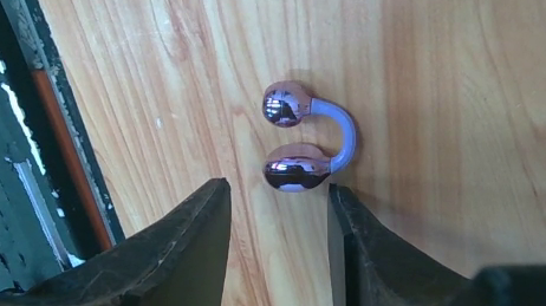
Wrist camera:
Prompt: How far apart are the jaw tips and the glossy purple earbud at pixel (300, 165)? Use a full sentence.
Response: Measured from the fingertips, the glossy purple earbud at pixel (300, 165) is 1.4cm away.

